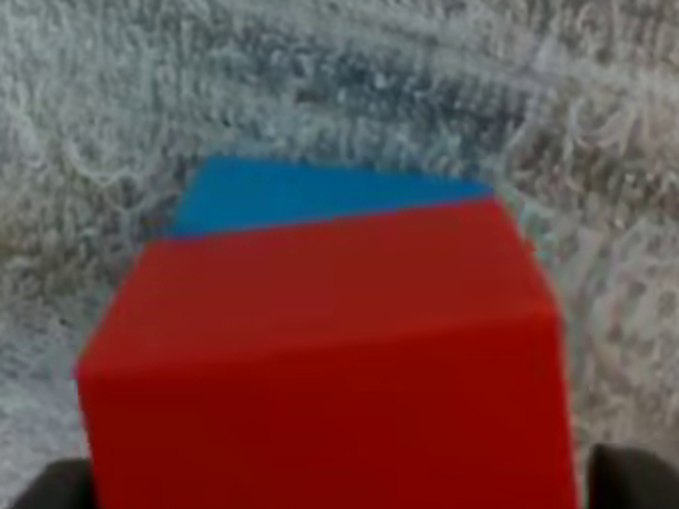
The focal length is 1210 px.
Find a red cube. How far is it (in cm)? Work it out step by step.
Position in the image: (324, 404)
Edges: (99, 496), (569, 443)
Apparent size = √((569 - 99)² + (496 - 443)²) = 473 px
Actual size ≈ 4.2 cm
Depth = focal length × actual size / apparent size = 1210 × 4.2 / 473 = 10.7 cm
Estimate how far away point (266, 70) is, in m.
0.167
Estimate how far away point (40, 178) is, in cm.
17.2
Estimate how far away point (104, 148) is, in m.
0.171
